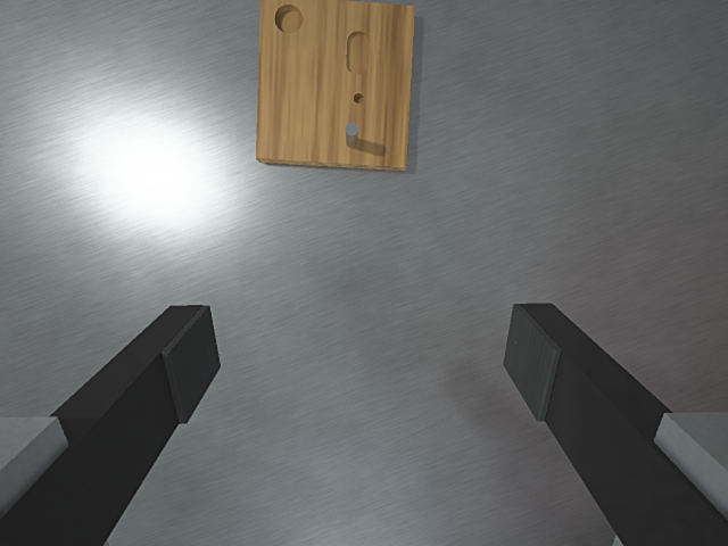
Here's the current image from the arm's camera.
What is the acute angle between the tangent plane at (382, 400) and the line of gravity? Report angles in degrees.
90
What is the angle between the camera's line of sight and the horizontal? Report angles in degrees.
86
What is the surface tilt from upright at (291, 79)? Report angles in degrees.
90
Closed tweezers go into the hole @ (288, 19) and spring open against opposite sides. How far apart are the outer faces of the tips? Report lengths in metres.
0.02
